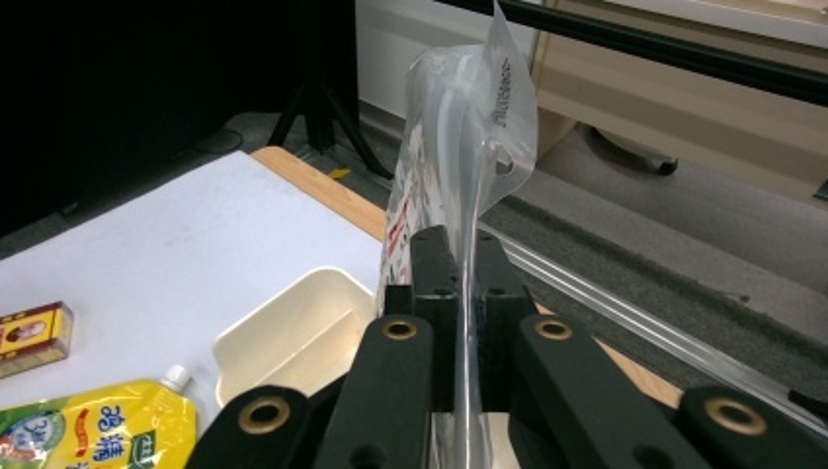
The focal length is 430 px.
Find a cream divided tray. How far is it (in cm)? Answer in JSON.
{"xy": [254, 346], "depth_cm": 37.0}
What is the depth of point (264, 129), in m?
1.804
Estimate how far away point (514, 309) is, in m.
0.080
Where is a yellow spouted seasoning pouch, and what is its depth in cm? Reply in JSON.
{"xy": [122, 425], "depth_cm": 36.4}
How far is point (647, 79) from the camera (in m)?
1.134
